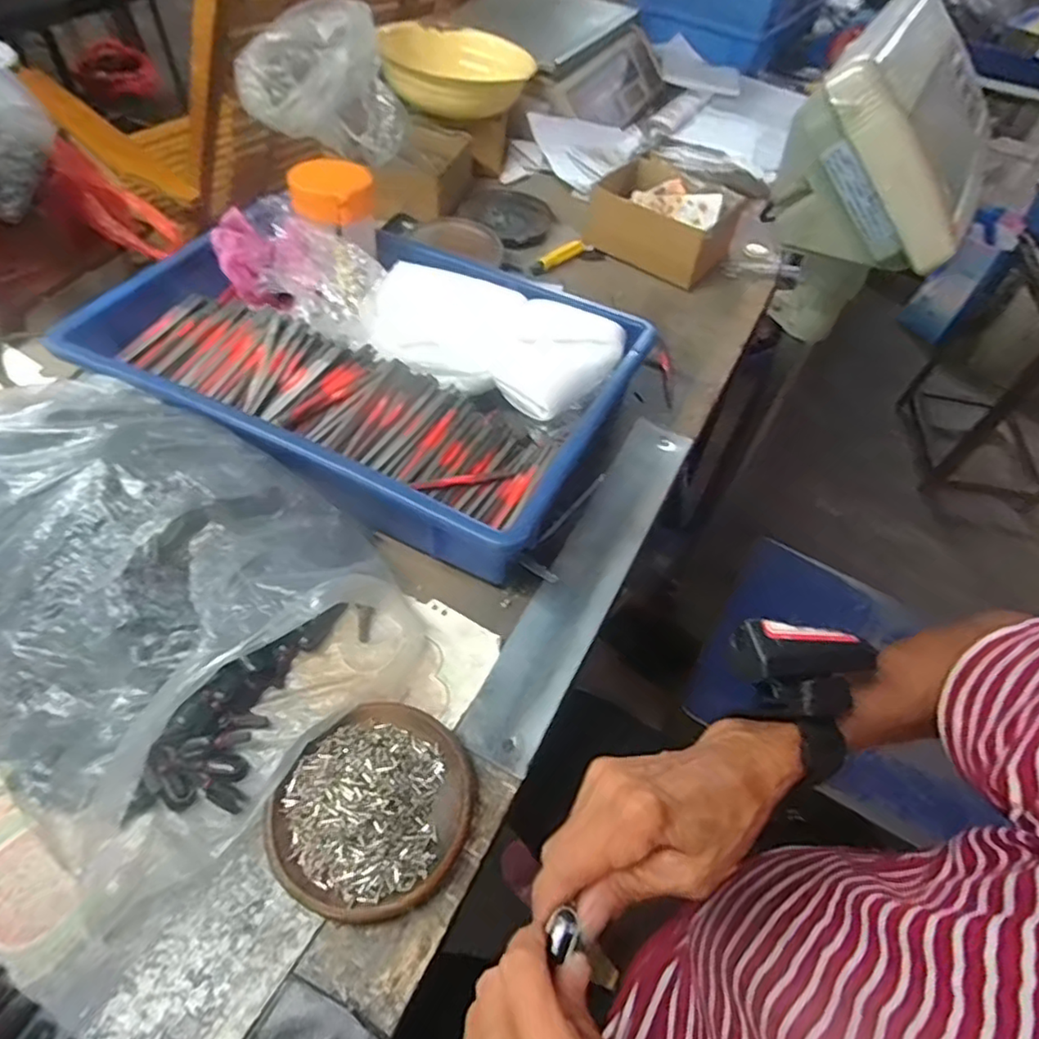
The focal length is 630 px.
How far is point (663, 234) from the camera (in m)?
0.72
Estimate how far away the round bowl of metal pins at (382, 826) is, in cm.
37.0
